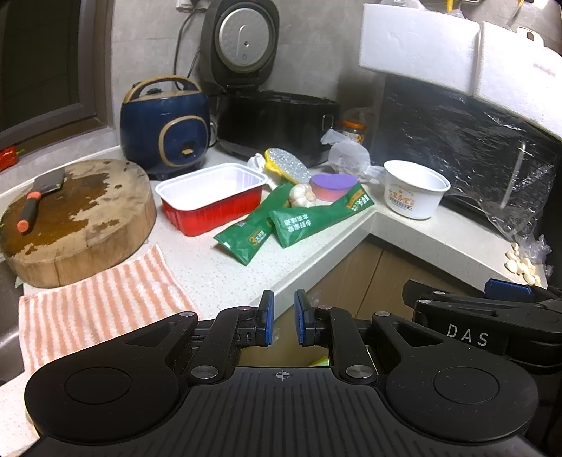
quick check: the spot at (430, 135) or the spot at (219, 235) closer to cam?
Answer:
spot at (219, 235)
camera-to-spot at (420, 168) minus camera-to-spot at (474, 66) in mm? Leave out the unit.
Answer:
190
Tell me if the spot at (66, 169) is nearer to the camera than 1000 mm. Write 1 for yes and 0 for no.
Answer:
1
